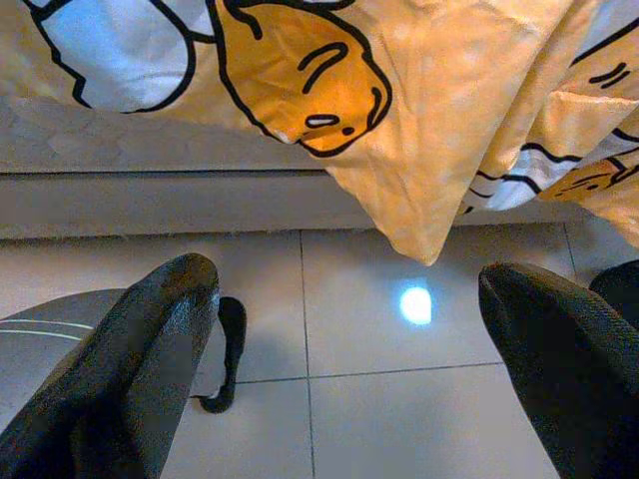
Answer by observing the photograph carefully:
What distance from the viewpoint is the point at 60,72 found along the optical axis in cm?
26.3

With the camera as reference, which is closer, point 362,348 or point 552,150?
point 552,150

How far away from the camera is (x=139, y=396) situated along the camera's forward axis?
0.062 metres

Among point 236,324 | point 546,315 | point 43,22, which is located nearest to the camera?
point 546,315

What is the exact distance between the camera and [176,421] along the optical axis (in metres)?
0.082

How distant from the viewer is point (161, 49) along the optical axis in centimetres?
26.1

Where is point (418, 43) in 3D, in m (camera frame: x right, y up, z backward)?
(0.059, 0.115, -0.241)

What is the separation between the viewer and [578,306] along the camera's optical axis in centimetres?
7.3

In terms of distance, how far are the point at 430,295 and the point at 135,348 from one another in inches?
27.58

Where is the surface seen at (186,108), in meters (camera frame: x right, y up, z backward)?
(-0.102, 0.098, -0.311)

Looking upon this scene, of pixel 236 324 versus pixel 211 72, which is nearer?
pixel 211 72

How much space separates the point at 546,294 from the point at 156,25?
263mm

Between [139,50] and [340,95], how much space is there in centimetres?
13.9

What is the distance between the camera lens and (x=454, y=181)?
0.941ft

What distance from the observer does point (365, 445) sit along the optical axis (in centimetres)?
64.9

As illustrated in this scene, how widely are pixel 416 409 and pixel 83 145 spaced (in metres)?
0.609

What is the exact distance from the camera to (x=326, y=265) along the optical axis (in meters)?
0.710

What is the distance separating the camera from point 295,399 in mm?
652

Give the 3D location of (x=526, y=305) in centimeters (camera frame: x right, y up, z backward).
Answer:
(4.2, -1.4, -8.3)

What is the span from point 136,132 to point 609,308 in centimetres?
36.0

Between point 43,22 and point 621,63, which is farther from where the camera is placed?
point 621,63

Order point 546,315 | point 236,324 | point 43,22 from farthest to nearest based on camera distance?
1. point 236,324
2. point 43,22
3. point 546,315

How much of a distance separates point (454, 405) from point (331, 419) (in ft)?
0.687
